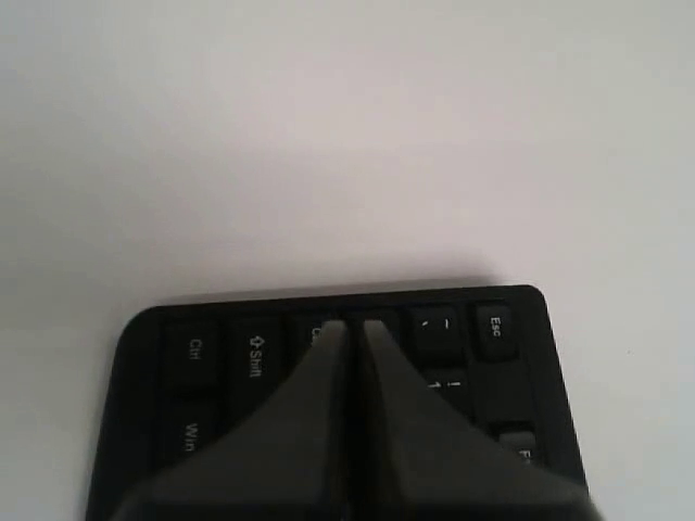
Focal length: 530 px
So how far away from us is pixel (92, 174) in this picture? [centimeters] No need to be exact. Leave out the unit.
21

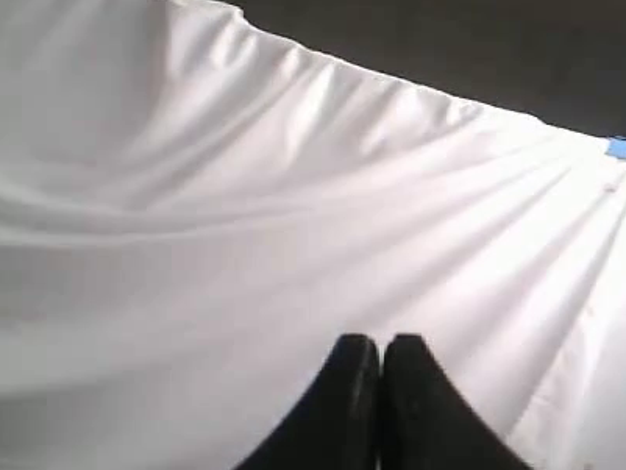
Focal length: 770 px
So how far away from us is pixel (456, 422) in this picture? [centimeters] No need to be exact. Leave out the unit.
9

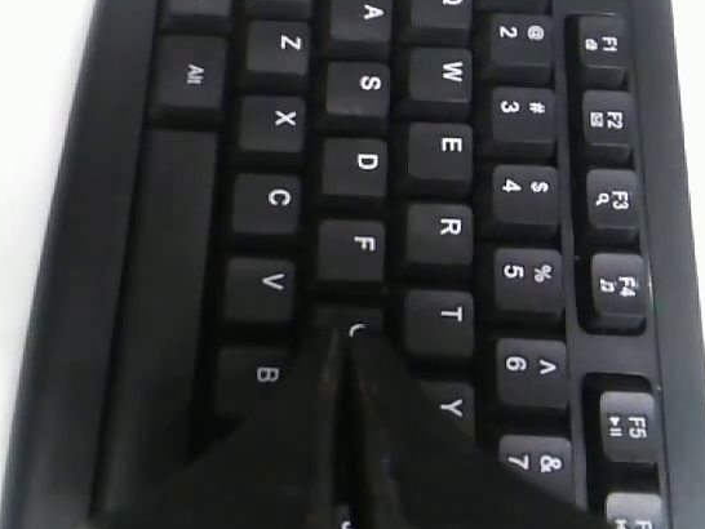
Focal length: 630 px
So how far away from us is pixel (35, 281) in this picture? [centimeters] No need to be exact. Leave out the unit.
15

